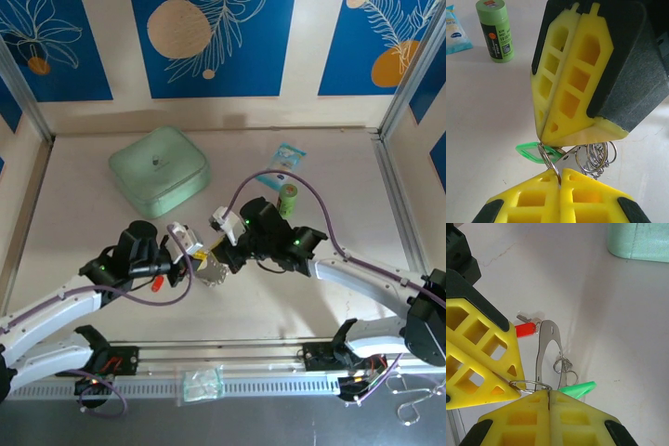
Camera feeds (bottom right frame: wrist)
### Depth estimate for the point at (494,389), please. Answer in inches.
3.6

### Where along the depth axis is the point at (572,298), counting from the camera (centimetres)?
31.3

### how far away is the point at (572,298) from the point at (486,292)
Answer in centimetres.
17.9

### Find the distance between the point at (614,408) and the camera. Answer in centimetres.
23.6

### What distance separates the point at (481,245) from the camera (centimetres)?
42.7

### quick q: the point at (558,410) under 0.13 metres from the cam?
Yes.

